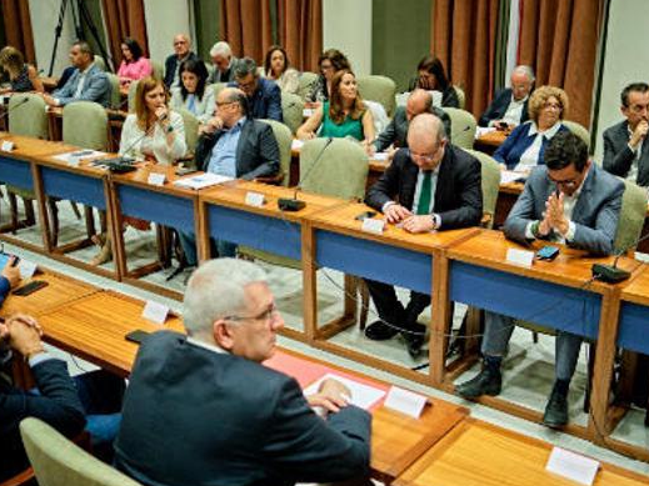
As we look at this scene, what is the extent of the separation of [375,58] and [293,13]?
3.23ft

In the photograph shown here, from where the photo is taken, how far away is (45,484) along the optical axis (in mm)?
1537

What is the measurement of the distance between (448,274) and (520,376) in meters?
0.67

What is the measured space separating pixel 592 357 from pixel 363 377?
1334mm

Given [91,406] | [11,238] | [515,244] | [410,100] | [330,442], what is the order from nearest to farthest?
1. [330,442]
2. [91,406]
3. [515,244]
4. [410,100]
5. [11,238]

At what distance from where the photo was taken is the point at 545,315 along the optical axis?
2840mm

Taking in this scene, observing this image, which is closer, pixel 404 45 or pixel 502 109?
pixel 502 109

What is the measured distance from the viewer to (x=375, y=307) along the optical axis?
391 cm

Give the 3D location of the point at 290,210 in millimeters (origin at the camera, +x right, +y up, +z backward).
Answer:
(-152, 148, -3577)

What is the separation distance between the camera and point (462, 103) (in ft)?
19.2

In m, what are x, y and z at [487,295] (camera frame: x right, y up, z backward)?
(0.64, -0.21, -3.00)

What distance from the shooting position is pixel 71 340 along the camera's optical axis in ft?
7.90

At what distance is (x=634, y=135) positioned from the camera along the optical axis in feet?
14.0

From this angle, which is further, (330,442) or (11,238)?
(11,238)

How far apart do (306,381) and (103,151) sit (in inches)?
135

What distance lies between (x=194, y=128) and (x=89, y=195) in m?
0.94

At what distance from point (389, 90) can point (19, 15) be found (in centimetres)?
656

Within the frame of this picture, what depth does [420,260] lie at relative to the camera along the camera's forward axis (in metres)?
3.17

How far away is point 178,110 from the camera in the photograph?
507cm

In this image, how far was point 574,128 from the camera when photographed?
458 cm

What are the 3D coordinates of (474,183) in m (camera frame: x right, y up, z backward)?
(0.67, 0.27, -3.45)

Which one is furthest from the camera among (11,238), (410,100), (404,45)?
(404,45)

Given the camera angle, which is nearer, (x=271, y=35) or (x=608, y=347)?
(x=608, y=347)
